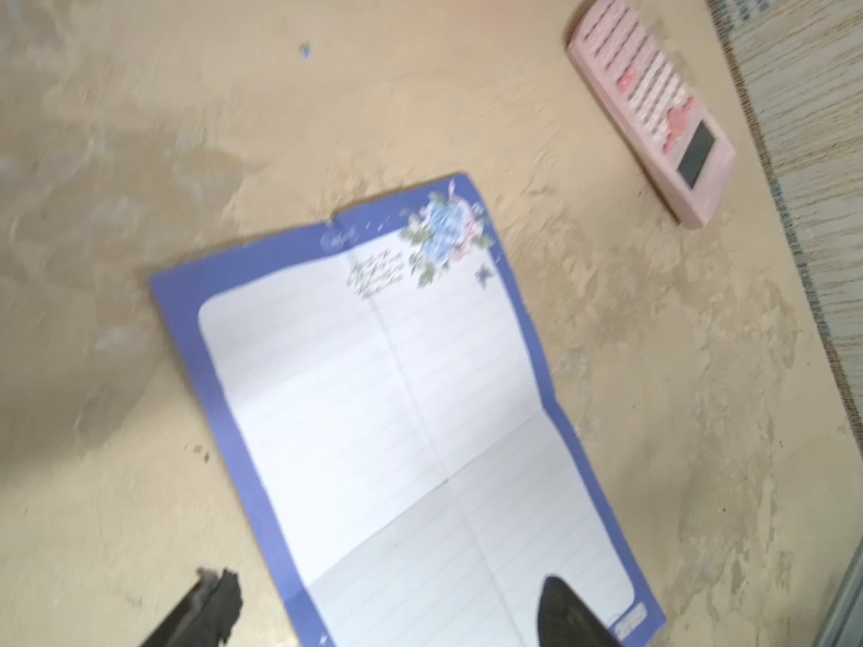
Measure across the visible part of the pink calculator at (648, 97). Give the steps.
True span ≈ 15.4 cm
Opposite edges: (589, 8), (718, 201)
Span in the image = sqrt((718 - 589)^2 + (201 - 8)^2) = 232 px
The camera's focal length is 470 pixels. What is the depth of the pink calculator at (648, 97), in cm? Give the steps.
Distance = focal length * true span / span in the image = 470 * 15.4 / 232 = 31.2 cm
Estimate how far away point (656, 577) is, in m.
0.279
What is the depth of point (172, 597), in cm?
16.2
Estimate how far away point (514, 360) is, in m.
0.246
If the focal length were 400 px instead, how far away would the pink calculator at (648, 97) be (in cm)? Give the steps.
Distance = focal length * true span / span in the image = 400 * 15.4 / 232 = 26.6 cm
